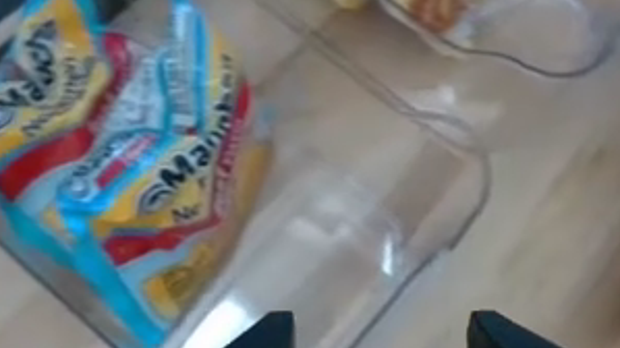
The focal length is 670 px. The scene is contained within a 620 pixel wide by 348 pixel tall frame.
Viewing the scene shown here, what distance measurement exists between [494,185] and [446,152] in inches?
1.38

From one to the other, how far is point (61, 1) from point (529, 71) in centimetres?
28.7

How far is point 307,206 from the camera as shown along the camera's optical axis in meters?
0.388

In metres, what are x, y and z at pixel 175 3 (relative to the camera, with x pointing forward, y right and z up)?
(0.301, -0.059, 0.074)

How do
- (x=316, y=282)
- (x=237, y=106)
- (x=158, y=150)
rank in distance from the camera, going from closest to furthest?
(x=158, y=150) < (x=237, y=106) < (x=316, y=282)

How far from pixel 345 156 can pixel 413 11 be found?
0.093m

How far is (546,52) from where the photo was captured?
1.475 feet

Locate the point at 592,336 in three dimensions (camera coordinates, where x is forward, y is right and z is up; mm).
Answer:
(370, 159, -92)

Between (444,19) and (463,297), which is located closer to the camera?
(463,297)

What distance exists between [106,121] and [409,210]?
0.576ft

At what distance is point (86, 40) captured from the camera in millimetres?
363

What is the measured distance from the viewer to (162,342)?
34.2cm

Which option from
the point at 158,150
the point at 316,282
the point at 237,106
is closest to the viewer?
the point at 158,150

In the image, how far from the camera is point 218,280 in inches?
14.31

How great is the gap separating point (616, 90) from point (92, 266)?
13.65 inches

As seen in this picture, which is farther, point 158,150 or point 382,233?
point 382,233

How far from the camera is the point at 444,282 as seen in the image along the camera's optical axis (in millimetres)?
376

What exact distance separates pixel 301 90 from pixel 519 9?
0.165 m

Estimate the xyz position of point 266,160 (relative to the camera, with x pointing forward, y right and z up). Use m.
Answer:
(0.390, -0.025, 0.007)

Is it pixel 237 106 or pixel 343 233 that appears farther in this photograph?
pixel 343 233

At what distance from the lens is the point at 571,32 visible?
458 millimetres

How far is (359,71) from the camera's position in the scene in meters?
0.429

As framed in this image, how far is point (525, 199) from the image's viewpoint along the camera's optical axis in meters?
0.403
